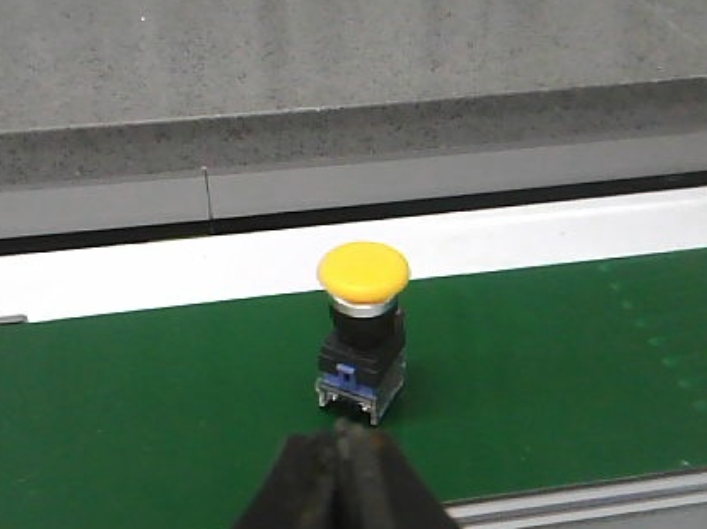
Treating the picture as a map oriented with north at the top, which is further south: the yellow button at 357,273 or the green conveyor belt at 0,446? The green conveyor belt.
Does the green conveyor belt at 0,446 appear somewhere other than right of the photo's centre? Yes.
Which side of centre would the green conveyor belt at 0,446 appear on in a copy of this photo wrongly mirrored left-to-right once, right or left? Right.
